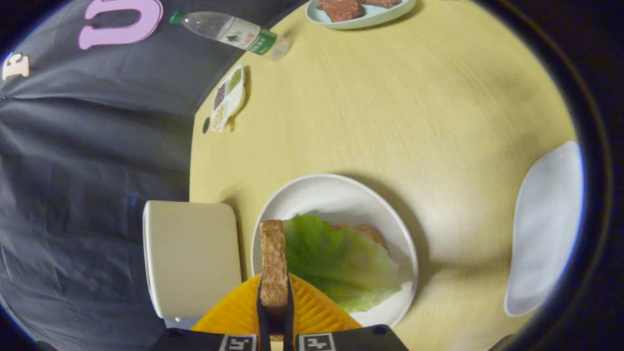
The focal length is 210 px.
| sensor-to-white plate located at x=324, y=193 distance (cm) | 22.3 |
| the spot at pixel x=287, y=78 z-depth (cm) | 32.6 |
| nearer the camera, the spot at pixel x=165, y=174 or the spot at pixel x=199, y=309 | spot at pixel x=199, y=309 |
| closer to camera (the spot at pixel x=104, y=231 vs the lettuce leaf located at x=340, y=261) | lettuce leaf located at x=340, y=261 |
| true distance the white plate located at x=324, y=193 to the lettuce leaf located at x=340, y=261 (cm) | 8.8 |
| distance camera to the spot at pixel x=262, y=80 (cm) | 38.4 |
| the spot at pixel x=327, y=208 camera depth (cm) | 22.1 |
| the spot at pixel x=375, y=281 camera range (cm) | 14.5 |
